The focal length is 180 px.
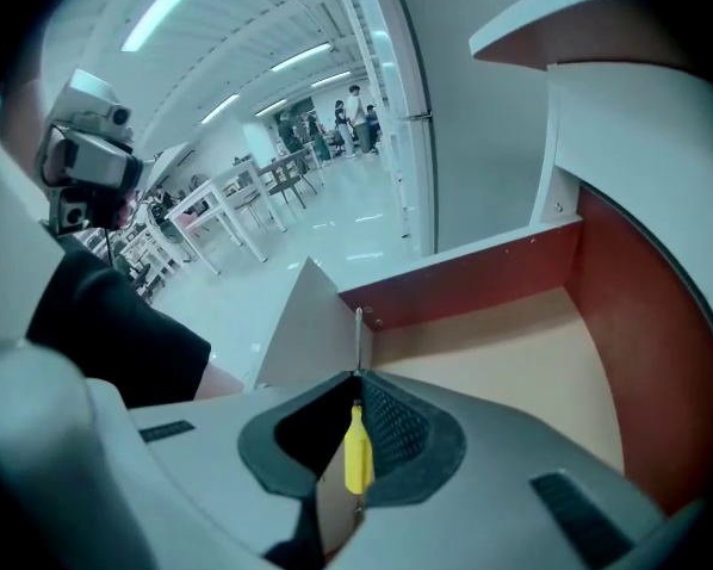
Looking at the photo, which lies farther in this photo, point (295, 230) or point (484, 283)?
point (295, 230)

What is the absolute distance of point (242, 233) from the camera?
1.266m

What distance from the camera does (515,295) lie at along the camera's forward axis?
170mm

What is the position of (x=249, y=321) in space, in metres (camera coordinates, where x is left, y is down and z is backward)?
(0.690, 0.236, -1.061)

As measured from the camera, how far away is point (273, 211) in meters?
1.679

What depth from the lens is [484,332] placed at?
0.592ft

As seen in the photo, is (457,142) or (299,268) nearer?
(299,268)

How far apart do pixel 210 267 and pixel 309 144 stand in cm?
355.5

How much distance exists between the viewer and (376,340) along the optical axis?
0.253 metres

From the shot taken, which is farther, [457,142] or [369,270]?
[369,270]

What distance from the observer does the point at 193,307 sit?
1.386 metres

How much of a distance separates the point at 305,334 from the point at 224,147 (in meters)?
5.613

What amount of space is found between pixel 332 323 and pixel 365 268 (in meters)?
0.911

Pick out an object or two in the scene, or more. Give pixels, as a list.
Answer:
- yellow screwdriver [358,452]

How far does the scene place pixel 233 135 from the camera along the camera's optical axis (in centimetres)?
312.6

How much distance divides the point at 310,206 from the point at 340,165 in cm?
196.8

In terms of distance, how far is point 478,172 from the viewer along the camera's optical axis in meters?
0.396

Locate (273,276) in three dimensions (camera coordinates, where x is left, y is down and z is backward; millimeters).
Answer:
(631, -68, -1305)
